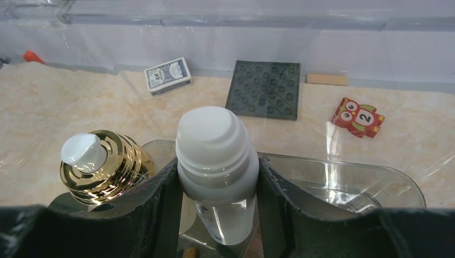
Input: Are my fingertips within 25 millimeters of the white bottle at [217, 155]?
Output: No.
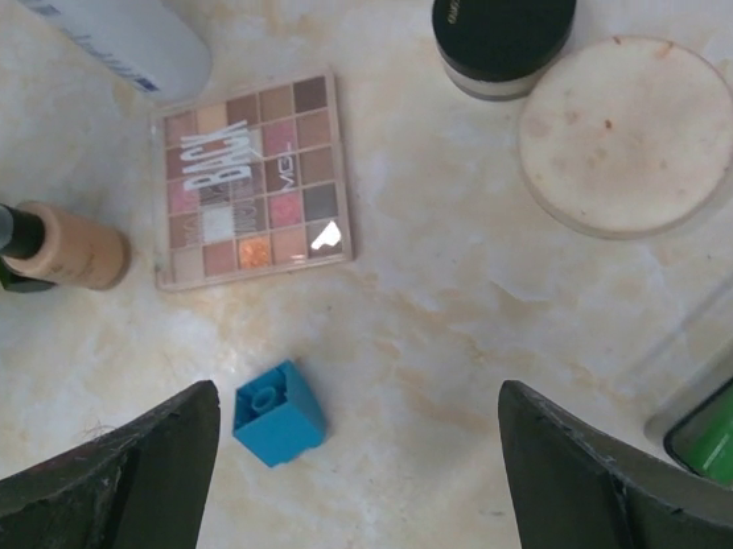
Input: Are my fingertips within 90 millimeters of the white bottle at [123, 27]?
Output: No.
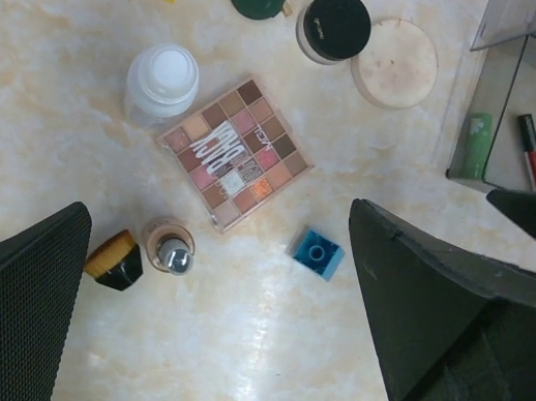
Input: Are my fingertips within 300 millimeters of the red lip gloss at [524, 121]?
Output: No.
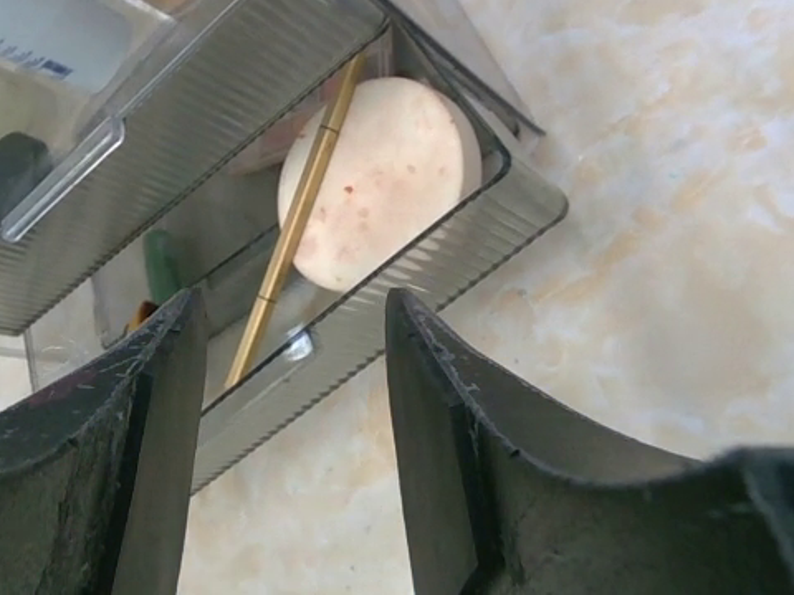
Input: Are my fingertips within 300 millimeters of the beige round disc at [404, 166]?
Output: Yes.
